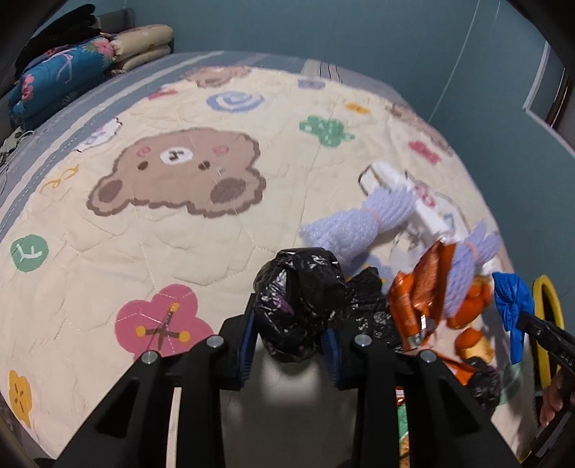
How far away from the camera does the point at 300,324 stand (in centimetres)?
10.5

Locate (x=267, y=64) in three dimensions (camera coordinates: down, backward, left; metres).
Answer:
(-0.872, -0.808, 0.099)

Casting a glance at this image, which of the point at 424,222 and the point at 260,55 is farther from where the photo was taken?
the point at 260,55

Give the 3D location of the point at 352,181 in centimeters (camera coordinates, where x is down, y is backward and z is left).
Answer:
(-8.3, -27.1, -8.4)

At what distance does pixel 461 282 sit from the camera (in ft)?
0.522

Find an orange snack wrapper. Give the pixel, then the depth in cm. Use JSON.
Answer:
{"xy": [424, 288], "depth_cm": 14.1}

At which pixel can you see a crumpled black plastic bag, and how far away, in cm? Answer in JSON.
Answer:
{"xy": [297, 302], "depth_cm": 10.8}

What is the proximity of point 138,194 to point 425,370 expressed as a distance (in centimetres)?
28.3

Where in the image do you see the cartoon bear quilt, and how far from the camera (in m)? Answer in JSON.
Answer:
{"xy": [172, 172], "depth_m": 0.233}

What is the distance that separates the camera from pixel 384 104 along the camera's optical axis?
1.539 feet

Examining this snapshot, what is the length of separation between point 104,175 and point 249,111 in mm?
264

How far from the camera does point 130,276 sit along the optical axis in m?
0.154

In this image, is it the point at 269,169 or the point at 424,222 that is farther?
the point at 269,169

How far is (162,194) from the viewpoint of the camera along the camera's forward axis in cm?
21.2

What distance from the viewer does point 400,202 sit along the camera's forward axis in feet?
0.696

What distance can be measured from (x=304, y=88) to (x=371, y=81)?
0.888 metres

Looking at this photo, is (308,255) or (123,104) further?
(123,104)

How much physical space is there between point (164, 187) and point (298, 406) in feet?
0.818

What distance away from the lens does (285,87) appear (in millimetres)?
428

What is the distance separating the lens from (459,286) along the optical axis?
0.158 metres
